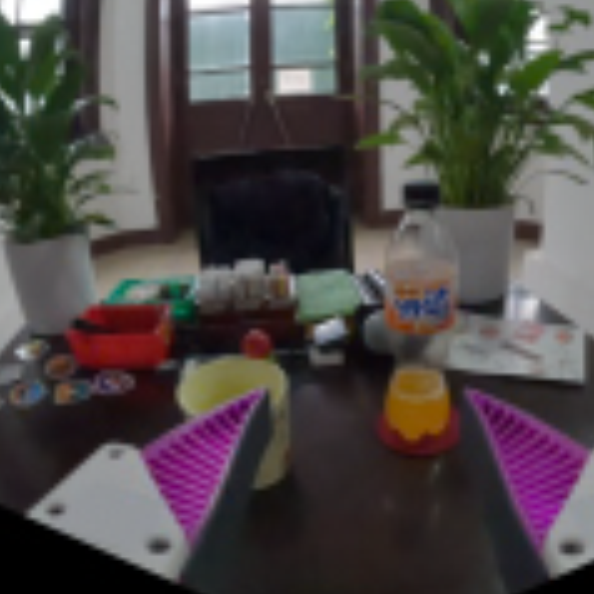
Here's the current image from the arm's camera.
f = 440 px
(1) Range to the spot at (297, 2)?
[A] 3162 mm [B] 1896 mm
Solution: [A] 3162 mm
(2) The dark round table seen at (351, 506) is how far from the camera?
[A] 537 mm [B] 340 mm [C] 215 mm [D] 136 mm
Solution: [B] 340 mm
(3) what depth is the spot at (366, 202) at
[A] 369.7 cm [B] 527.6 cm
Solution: [A] 369.7 cm
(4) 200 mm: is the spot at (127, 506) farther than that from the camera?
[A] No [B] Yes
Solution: [A] No
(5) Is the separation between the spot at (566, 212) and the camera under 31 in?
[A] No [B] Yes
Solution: [A] No
